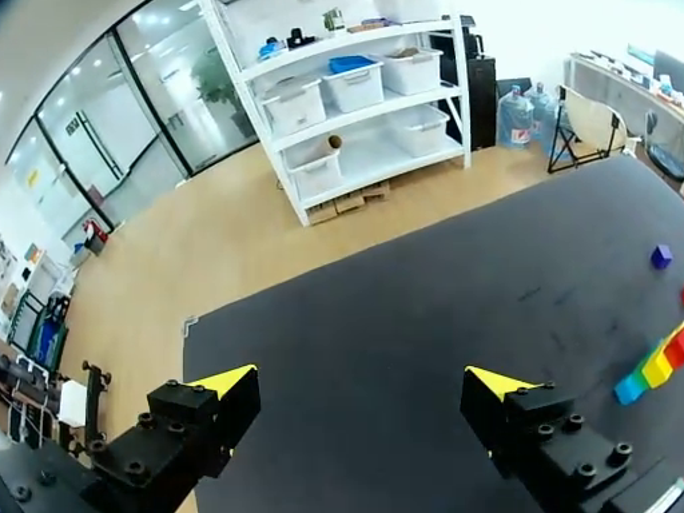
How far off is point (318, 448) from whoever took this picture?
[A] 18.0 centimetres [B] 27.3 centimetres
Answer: [B] 27.3 centimetres
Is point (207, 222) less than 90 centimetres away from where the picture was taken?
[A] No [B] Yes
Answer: [A] No
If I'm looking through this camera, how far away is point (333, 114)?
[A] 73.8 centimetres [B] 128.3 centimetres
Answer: [B] 128.3 centimetres
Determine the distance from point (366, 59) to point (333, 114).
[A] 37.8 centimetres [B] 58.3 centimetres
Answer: [A] 37.8 centimetres
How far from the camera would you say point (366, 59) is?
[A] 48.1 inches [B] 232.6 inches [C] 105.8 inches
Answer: [A] 48.1 inches
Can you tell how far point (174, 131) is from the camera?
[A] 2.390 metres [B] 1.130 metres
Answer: [A] 2.390 metres
